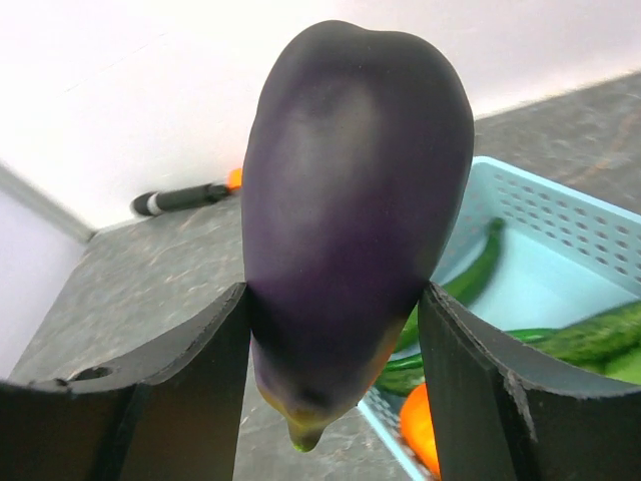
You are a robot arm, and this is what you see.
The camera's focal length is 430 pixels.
The distance separating the spot at pixel column 564, row 150 and the purple eggplant near column 355, row 200 is roughly 0.40 m.
The image puts the spot at pixel column 85, row 146 at a depth of 0.74 m.
The vector from the spot at pixel column 537, row 149 to the spot at pixel column 323, row 455 has a length of 0.36 m.
distance from the spot at pixel column 233, row 199 to the spot at pixel column 127, row 162 is roughly 0.21 m
Looking through the camera, the purple eggplant near column 355, row 200 is about 0.11 m away.
Comparing the spot at pixel column 323, row 455 with the spot at pixel column 537, row 149, the nearer to the camera is the spot at pixel column 323, row 455.
